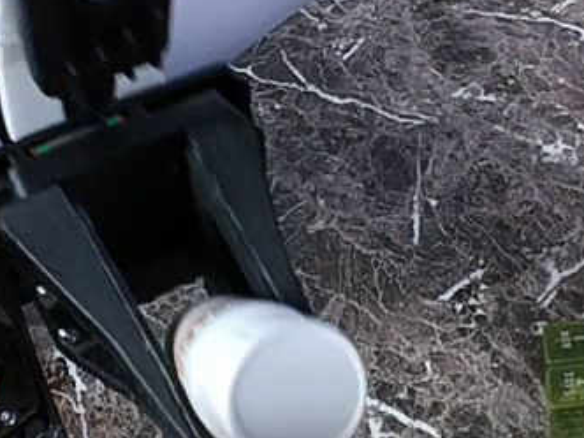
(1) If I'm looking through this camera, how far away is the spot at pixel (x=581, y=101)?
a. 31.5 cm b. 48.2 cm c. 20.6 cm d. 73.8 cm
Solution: b
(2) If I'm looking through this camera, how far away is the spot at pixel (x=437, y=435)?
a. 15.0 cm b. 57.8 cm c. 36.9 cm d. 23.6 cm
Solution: c
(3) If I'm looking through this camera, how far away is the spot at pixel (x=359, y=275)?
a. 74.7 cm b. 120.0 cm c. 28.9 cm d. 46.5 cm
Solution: d
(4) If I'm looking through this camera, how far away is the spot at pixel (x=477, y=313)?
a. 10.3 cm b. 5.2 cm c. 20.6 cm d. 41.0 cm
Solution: d
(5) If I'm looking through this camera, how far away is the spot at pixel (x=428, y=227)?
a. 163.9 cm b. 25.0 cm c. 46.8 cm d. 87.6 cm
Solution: c
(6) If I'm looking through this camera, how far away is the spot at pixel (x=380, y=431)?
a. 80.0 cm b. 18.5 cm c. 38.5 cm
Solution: c
